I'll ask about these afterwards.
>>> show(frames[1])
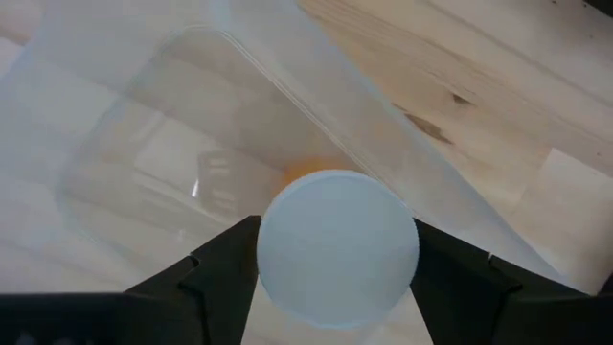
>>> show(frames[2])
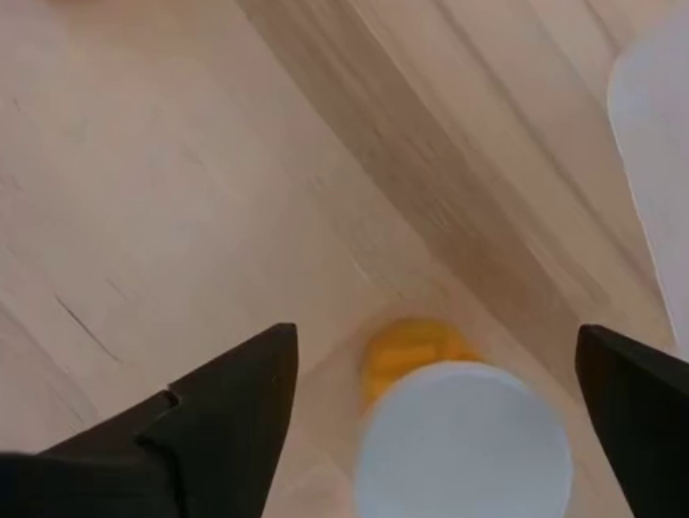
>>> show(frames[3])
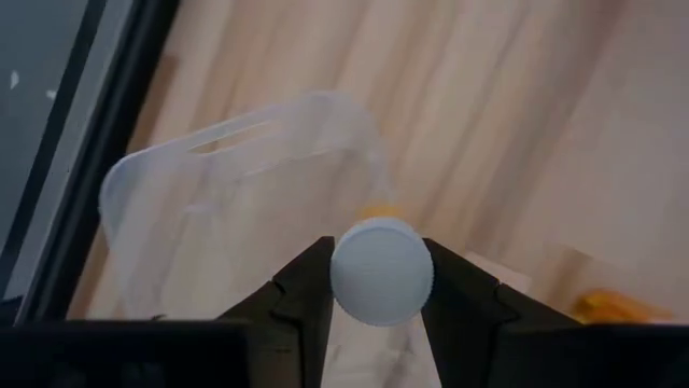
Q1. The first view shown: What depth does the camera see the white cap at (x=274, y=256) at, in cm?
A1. Around 8.1 centimetres.

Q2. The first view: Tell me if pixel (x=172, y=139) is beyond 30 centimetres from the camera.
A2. Nope

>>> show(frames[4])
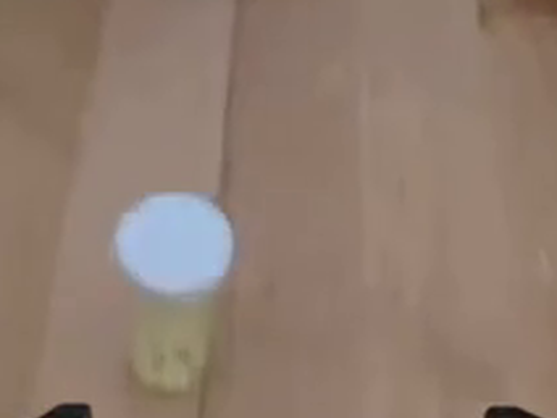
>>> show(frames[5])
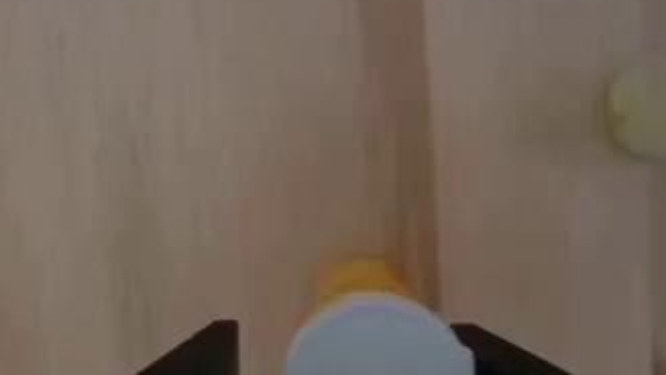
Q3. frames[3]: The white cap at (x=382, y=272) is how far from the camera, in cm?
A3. Estimated at 8.6 centimetres.

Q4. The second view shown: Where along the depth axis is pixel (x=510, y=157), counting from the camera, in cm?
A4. Its depth is about 16.0 centimetres.

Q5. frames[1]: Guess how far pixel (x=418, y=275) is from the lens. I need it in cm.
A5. Looks like 9.0 centimetres.

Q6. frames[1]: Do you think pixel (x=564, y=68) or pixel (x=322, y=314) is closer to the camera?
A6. Pixel (x=322, y=314), I think.

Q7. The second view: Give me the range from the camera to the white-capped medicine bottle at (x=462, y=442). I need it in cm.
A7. That's 10.0 centimetres.

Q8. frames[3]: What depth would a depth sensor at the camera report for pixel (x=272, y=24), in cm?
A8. It's roughly 23.7 centimetres from the lens.

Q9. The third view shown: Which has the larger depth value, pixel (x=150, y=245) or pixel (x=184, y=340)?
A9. pixel (x=150, y=245)

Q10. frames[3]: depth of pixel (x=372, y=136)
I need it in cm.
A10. 22.7 centimetres, roughly.

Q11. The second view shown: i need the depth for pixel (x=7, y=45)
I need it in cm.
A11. It's 15.9 centimetres away.

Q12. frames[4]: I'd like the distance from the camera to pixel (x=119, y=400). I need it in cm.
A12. Maybe 22.8 centimetres.

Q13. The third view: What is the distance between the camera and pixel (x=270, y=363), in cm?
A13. It's 4.6 centimetres away.

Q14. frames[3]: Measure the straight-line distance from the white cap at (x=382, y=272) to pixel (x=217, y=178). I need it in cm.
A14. Estimated: 19.0 centimetres.

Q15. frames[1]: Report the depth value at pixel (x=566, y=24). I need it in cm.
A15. 14.5 centimetres from the camera.

